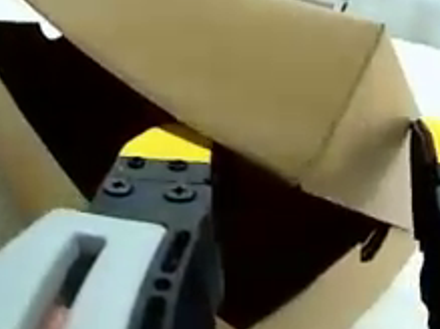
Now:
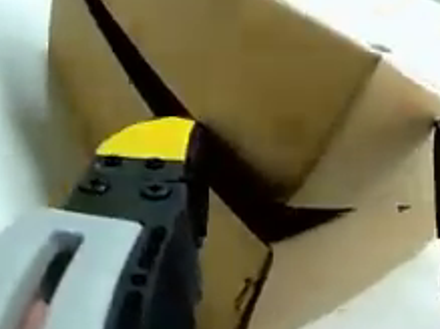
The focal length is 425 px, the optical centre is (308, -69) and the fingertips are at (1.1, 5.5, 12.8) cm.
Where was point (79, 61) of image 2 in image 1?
[3, 141]
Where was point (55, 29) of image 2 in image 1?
out of view
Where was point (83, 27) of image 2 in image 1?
[1, 103]
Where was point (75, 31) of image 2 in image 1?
out of view
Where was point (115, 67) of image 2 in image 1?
[33, 146]
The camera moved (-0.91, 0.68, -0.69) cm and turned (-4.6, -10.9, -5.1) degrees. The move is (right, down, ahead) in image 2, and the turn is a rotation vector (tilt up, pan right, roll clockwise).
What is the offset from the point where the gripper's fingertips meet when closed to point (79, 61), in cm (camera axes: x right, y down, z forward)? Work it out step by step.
In image 1: (3, 141)
Lens distortion: too large to triangulate
Estimated depth ≈ 22.3 cm
Right of the camera ≈ -14.0 cm
Down from the camera ≈ 8.0 cm
Offset = (right, down, depth) - fingertips = (-14.0, 8.0, 22.3) - (1.1, 5.5, 12.8) = (-15.1, 2.5, 9.5) cm
Between the fingers? no
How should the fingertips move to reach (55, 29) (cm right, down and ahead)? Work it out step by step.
In image 1: out of view, so can't triangulate
Estimated depth ≈ 27.5 cm
Right of the camera ≈ -19.3 cm
Down from the camera ≈ 7.5 cm
Offset = (right, down, depth) - fingertips = (-19.3, 7.5, 27.5) - (1.1, 5.5, 12.8) = (-20.4, 2.0, 14.7) cm
Between the fingers? no
